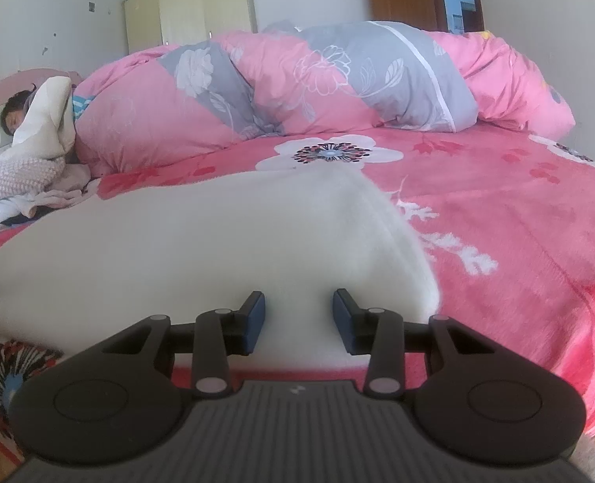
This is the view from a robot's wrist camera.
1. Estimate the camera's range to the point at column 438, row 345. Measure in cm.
7.0
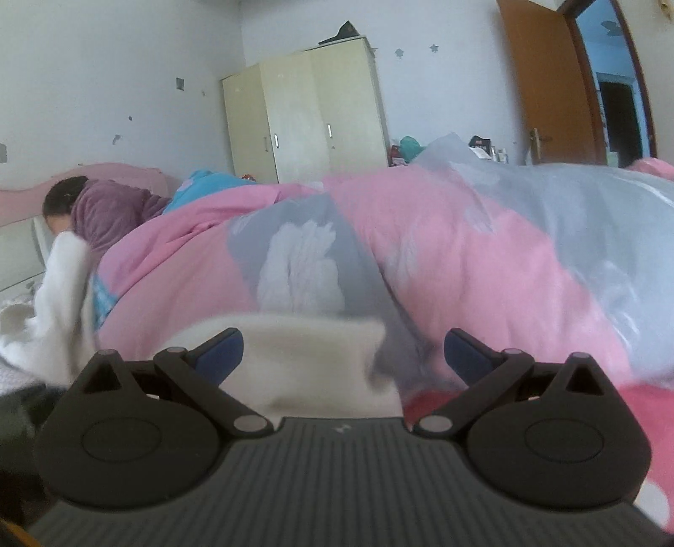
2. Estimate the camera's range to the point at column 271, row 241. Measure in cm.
33.3
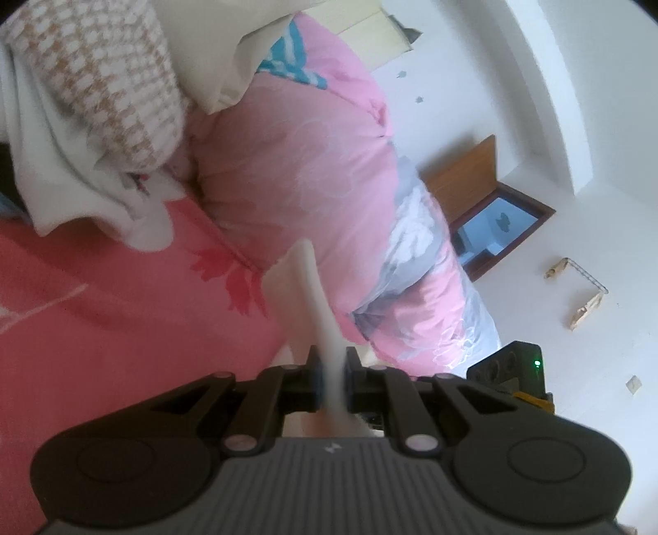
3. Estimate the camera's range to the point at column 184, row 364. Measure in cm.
18.2
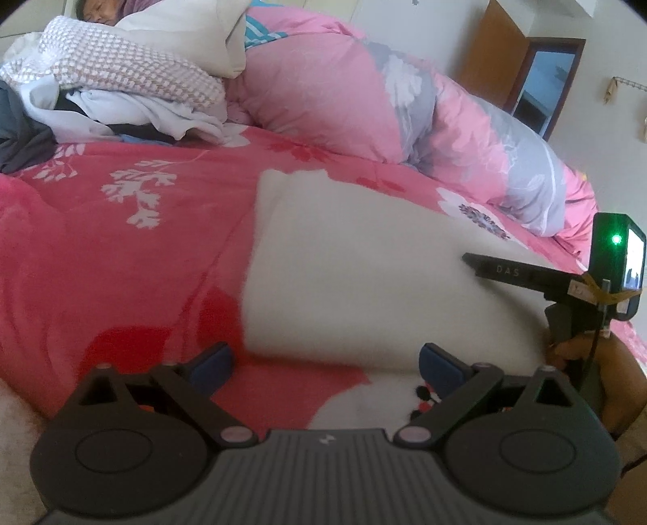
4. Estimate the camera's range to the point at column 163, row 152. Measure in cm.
31.2
